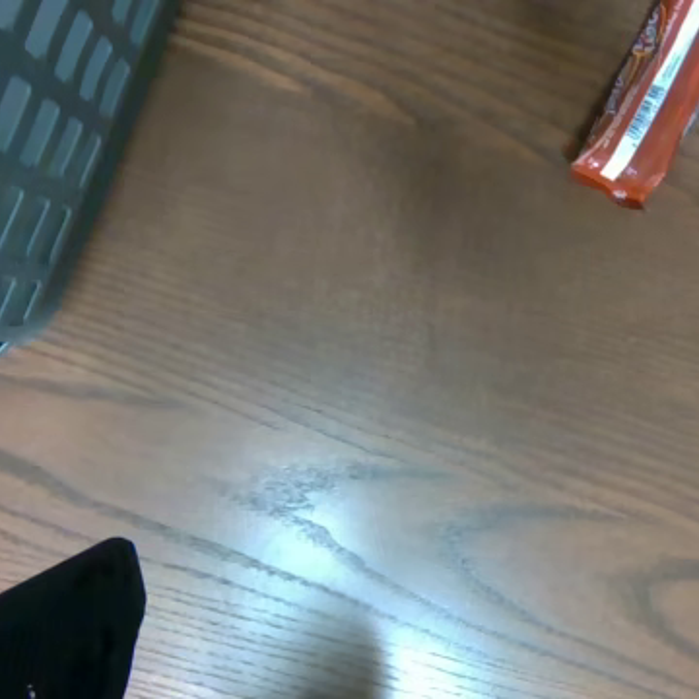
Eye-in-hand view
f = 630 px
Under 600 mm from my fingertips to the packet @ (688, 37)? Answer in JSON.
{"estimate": true}
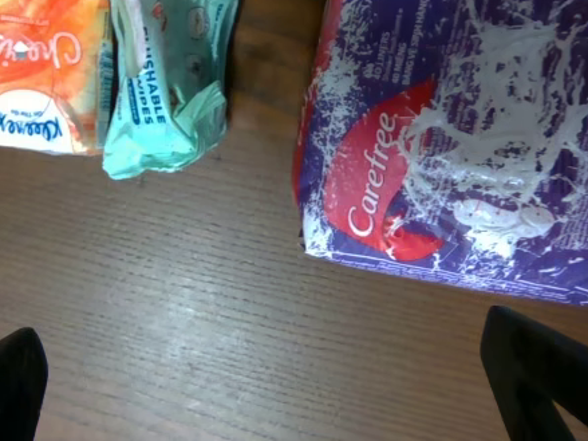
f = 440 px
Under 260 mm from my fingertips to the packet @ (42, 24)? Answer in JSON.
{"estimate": true}
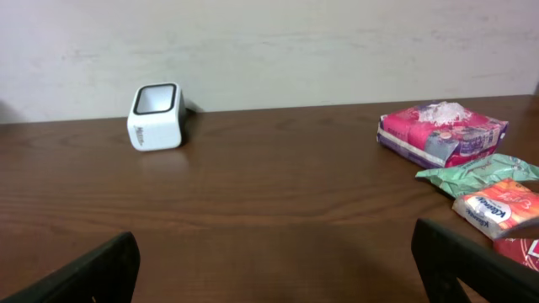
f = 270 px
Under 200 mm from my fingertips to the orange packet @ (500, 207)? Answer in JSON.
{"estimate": false}
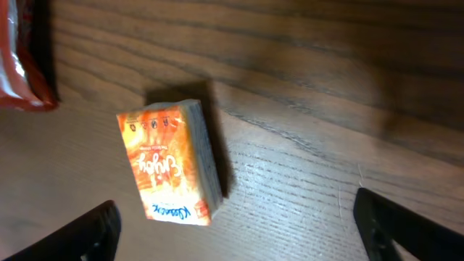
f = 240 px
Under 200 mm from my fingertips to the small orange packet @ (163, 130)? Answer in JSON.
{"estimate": true}
